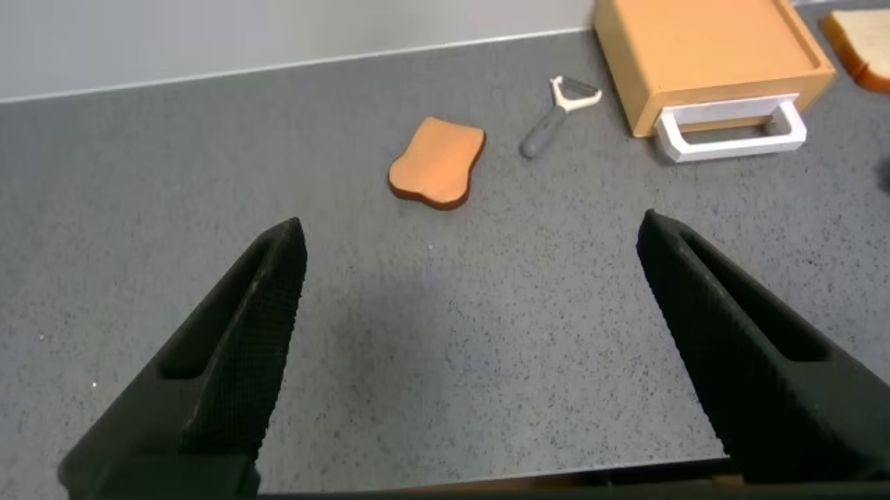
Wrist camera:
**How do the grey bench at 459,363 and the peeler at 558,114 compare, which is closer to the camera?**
The grey bench.

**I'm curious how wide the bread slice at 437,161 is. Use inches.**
3.2 inches.

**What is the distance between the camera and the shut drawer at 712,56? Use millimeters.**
497 millimeters.

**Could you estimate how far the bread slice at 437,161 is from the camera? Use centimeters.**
52.6 centimeters.

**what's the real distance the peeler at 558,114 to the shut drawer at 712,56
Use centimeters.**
17.5 centimeters.

